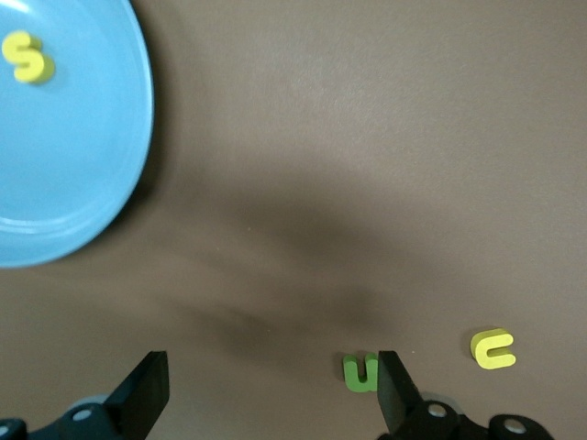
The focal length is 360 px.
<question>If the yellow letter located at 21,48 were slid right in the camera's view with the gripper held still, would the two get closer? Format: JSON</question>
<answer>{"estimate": "yes"}</answer>
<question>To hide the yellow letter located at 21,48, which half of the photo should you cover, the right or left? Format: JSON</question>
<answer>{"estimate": "left"}</answer>
